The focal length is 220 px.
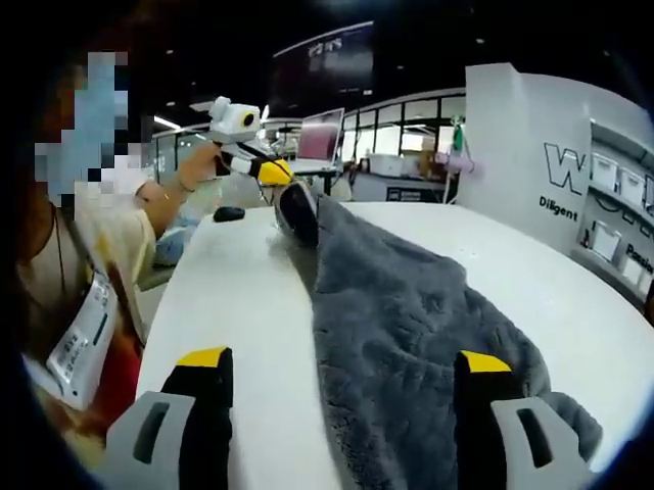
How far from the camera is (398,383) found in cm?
15.4

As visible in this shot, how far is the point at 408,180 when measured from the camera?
2.270 meters

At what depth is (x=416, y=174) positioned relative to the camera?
2543 millimetres

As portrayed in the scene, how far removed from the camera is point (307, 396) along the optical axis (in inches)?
5.77

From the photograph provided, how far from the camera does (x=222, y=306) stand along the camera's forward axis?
0.236 m

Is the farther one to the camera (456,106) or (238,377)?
(456,106)

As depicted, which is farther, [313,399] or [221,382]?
[313,399]

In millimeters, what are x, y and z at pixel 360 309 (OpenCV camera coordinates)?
(23, 60, 227)

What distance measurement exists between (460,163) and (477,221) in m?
1.621

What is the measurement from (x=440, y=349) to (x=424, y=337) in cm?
2.2

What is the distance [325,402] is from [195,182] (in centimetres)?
39.8

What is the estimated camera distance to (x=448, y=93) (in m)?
2.589

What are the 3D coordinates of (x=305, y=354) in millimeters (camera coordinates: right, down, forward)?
(-32, 95, 188)

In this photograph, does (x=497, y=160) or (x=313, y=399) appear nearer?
(x=313, y=399)

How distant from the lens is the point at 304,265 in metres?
0.347

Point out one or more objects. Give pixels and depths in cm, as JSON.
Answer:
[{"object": "towel", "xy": [409, 316], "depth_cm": 21.8}, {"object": "monitor", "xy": [320, 133], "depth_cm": 81.6}, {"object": "table", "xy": [235, 296], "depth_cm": 25.8}]

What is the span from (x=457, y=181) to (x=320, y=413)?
298.8cm

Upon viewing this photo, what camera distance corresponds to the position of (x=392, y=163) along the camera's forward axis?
7.243 ft
